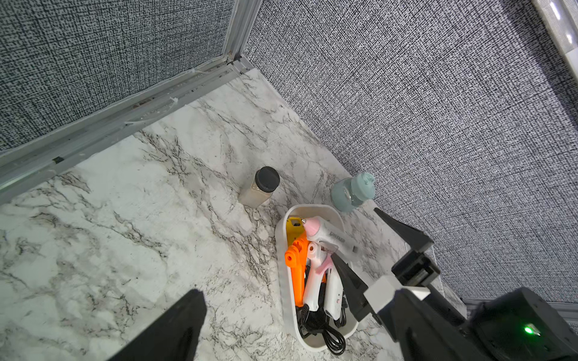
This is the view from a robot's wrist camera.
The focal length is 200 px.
[INFO] finger-to-pale teal bottle gap: 17.1 inches.
[INFO] finger-to-white storage box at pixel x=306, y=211 gap: 13.8 inches.
[INFO] finger-to-black lid gap: 10.6 inches.
[INFO] finger-to-orange glue gun gap: 9.9 inches.
